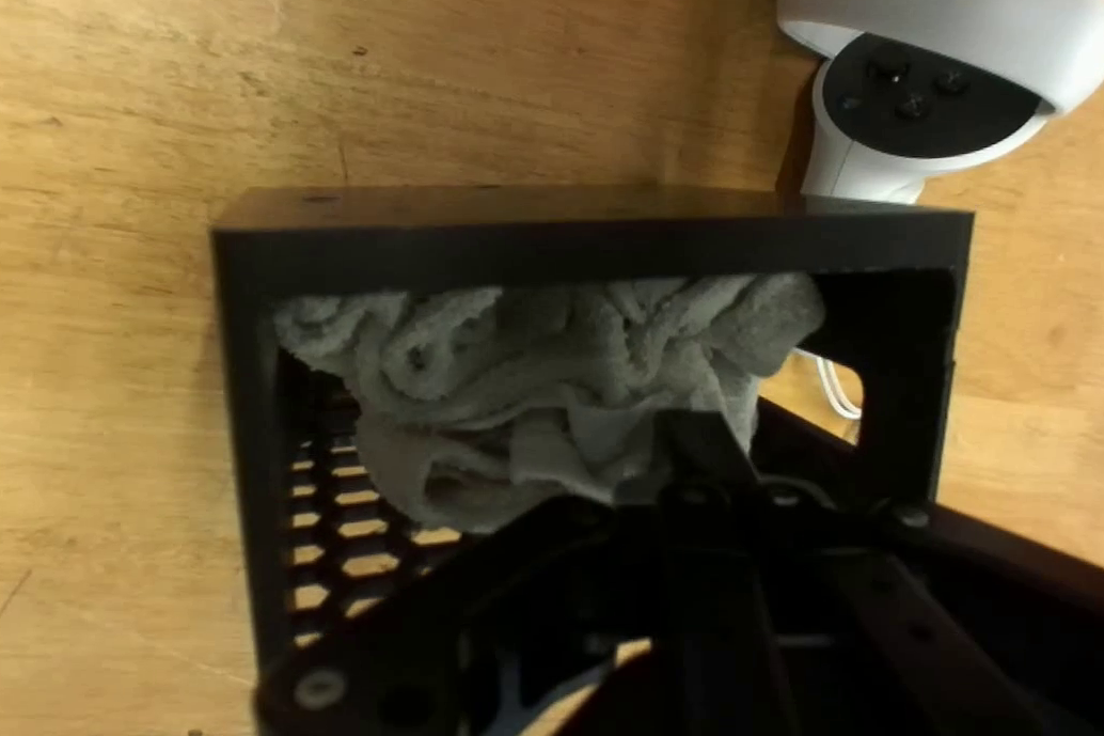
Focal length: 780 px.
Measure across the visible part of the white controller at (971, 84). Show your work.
True size ≈ 8.2 cm
Edge pixels: (815, 84), (1099, 84)
Size in pixels = 1099 − 815 = 284 px
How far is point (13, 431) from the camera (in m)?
0.225
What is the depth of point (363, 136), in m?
0.234
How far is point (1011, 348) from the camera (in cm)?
33.5
